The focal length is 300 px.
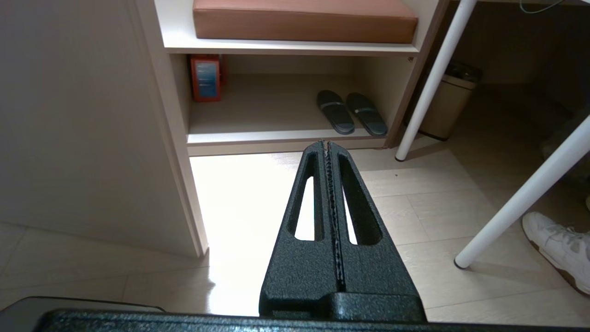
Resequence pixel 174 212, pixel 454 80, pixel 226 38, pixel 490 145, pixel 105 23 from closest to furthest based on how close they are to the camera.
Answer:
pixel 105 23
pixel 174 212
pixel 226 38
pixel 454 80
pixel 490 145

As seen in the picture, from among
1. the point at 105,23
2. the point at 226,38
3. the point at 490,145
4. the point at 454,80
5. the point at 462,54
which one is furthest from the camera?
the point at 462,54

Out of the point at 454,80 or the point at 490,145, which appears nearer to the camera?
the point at 454,80

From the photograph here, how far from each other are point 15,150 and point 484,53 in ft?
6.722

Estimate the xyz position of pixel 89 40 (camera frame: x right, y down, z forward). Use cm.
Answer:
(-31.9, -20.0, 45.2)

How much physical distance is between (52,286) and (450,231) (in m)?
1.198

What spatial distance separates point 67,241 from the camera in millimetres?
865

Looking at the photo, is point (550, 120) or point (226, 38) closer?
point (226, 38)

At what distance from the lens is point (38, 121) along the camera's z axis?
22.54 inches

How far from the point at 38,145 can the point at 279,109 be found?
0.845 metres

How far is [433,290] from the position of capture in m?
0.860

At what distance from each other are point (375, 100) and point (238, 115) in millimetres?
611

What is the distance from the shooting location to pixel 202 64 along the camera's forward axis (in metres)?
1.163

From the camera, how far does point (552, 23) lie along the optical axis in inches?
62.31

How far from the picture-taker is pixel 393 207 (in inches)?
41.71

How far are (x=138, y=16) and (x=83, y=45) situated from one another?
119mm

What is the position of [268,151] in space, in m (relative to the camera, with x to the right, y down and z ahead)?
(-0.110, -0.074, 1.205)

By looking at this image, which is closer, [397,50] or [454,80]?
[397,50]

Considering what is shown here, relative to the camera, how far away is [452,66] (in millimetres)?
1220

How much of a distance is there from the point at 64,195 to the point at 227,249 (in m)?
0.444

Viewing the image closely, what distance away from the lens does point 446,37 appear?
2.898ft

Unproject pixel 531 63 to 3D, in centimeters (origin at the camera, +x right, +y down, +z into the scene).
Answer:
(142.0, -63.9, 175.3)

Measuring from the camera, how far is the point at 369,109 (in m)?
1.288
